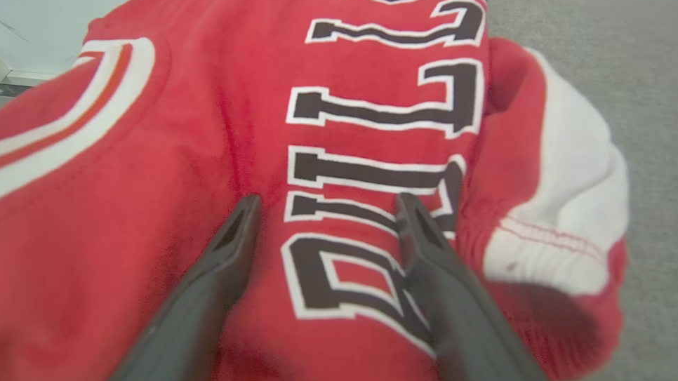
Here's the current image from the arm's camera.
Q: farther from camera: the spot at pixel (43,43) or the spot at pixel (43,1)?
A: The spot at pixel (43,43).
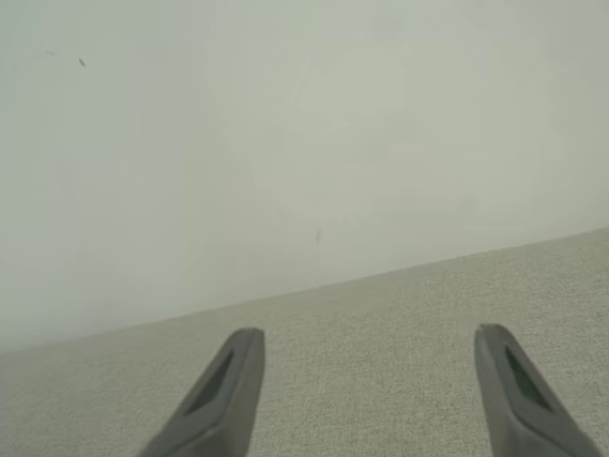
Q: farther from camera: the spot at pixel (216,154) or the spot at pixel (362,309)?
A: The spot at pixel (216,154).
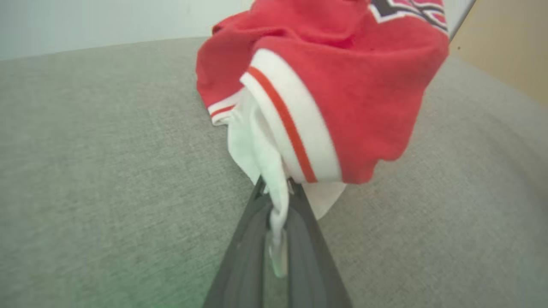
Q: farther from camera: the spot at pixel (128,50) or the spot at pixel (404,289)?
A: The spot at pixel (128,50).
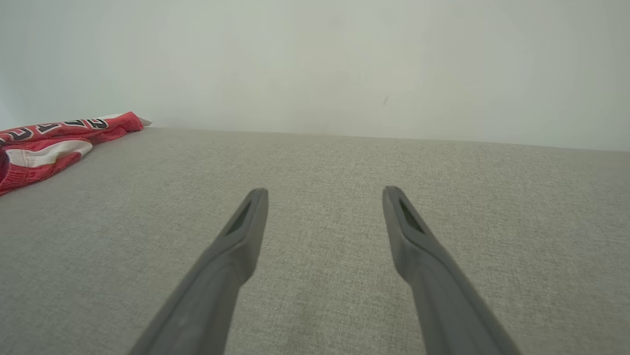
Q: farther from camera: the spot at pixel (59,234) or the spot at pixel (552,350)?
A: The spot at pixel (59,234).
